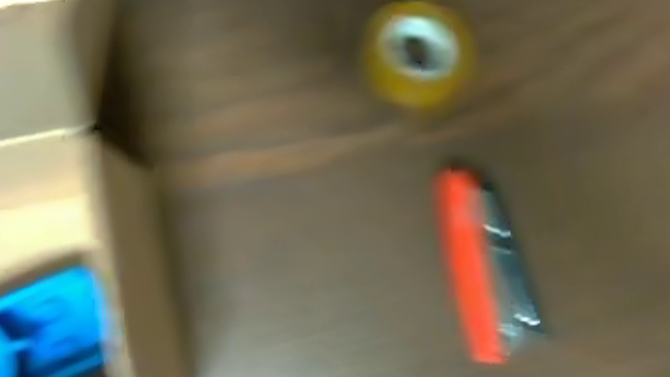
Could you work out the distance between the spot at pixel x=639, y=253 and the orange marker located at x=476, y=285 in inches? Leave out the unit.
4.1
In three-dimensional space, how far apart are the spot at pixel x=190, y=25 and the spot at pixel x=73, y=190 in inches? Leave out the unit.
4.6
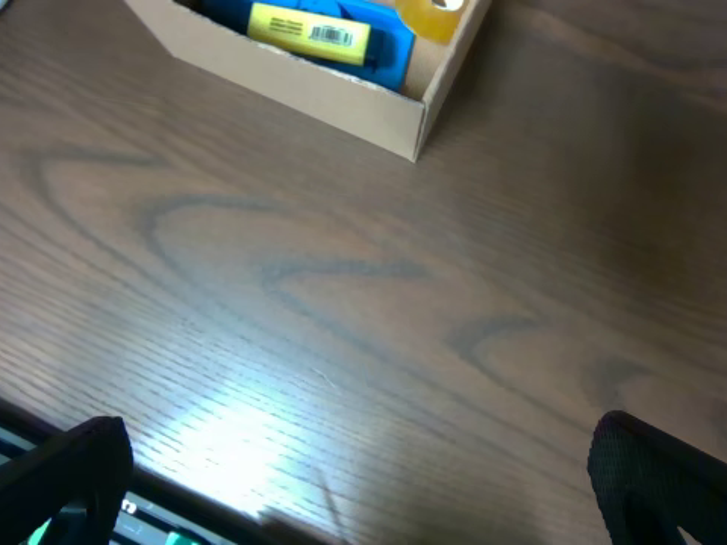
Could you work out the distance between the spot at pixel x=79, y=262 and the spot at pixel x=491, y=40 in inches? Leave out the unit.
13.0
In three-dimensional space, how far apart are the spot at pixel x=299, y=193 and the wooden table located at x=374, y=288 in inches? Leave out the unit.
3.3
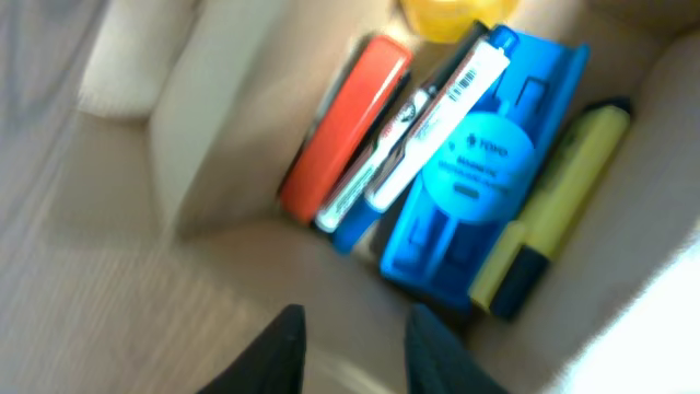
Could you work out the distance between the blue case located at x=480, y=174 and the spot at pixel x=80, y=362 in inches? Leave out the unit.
13.3
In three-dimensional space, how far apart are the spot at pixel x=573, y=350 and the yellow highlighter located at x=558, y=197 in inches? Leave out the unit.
2.8
